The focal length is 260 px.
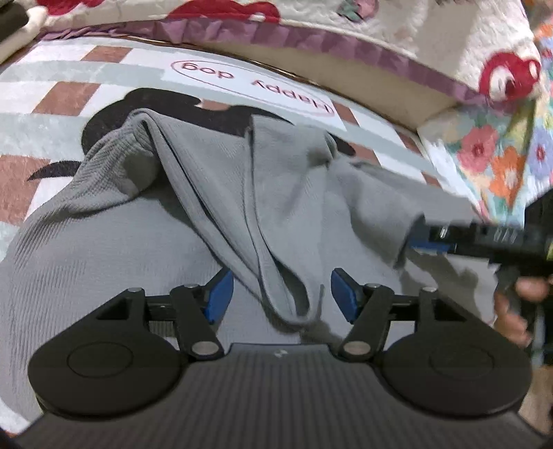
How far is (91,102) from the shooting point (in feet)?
0.696

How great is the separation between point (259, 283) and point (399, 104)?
556 millimetres

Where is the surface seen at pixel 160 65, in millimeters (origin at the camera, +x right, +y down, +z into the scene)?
(-170, -213, 301)

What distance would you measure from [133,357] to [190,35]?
0.474 metres

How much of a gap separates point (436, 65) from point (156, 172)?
572 mm

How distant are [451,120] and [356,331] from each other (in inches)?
27.63

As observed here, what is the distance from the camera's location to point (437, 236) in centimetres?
18.0

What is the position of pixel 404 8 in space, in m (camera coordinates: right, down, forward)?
(0.239, -0.390, 0.329)

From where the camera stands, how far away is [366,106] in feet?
1.741

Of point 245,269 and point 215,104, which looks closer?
point 245,269

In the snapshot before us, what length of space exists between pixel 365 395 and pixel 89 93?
346 millimetres

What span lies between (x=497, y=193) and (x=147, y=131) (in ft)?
2.797

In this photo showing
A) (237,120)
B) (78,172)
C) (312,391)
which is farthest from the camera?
(237,120)

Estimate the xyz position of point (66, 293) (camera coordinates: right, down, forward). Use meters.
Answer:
(-0.131, 0.049, 0.114)

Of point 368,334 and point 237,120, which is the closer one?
point 368,334

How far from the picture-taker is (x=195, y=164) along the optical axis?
0.161 metres

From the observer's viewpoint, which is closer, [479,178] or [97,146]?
[97,146]

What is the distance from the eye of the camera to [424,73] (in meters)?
0.428

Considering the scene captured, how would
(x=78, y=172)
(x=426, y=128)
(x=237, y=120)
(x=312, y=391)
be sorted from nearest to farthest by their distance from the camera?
(x=312, y=391), (x=78, y=172), (x=237, y=120), (x=426, y=128)

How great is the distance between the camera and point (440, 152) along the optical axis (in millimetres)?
579

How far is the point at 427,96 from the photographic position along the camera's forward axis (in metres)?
0.497

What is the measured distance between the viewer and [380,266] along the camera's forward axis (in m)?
0.214

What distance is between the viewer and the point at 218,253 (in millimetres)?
164
